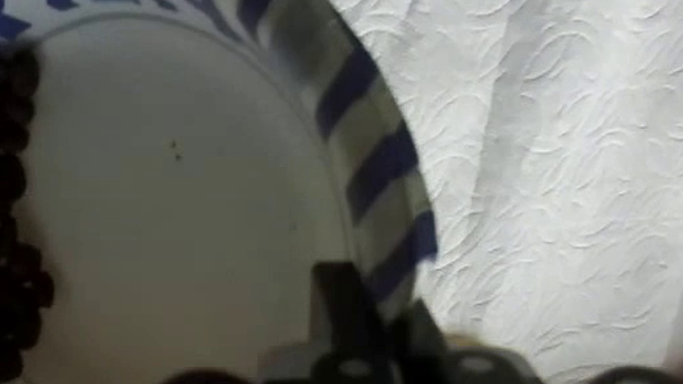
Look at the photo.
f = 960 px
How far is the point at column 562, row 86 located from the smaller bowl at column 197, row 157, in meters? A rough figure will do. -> 0.29 meters.
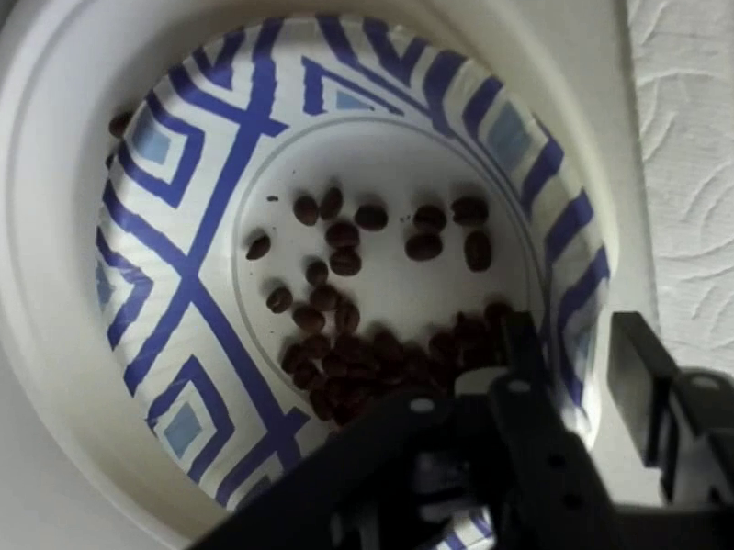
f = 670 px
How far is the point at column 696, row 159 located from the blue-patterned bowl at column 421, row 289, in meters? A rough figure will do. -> 0.09 meters.
